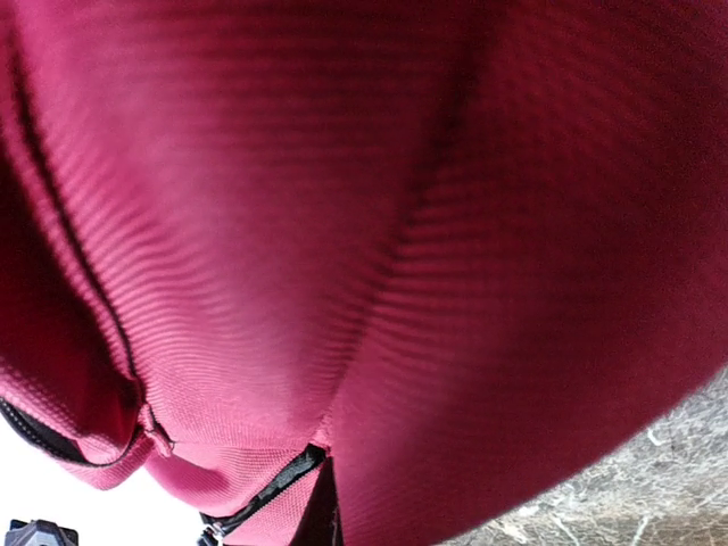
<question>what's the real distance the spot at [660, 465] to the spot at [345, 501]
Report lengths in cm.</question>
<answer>From the spot at [660, 465] to the spot at [345, 501] it is 10.6 centimetres.</answer>
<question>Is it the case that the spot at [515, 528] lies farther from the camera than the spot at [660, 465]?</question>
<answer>yes</answer>
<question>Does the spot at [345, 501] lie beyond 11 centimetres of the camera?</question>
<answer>no</answer>
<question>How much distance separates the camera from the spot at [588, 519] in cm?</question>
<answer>Along the camera's viewing axis, the spot at [588, 519] is 11.8 centimetres out.</answer>
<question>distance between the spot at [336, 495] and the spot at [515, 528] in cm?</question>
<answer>A straight line from the spot at [336, 495] to the spot at [515, 528] would be 13.8 centimetres long.</answer>
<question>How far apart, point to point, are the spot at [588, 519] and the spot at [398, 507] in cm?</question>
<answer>A string stretched from the spot at [588, 519] to the spot at [398, 507] would measure 12.4 centimetres.</answer>
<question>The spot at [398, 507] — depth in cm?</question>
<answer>Seen from the camera, the spot at [398, 507] lies at a depth of 5.7 centimetres.</answer>
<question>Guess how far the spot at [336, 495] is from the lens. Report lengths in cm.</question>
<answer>By my estimate, the spot at [336, 495] is 7.2 centimetres from the camera.</answer>
